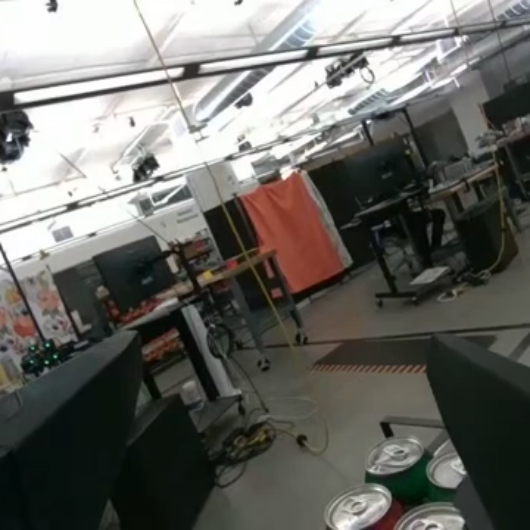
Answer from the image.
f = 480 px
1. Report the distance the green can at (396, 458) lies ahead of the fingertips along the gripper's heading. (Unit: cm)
22.4
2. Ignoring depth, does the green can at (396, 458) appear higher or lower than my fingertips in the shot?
lower
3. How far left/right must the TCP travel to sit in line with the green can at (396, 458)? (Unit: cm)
11.8 to the right
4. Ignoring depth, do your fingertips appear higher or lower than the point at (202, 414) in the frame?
higher
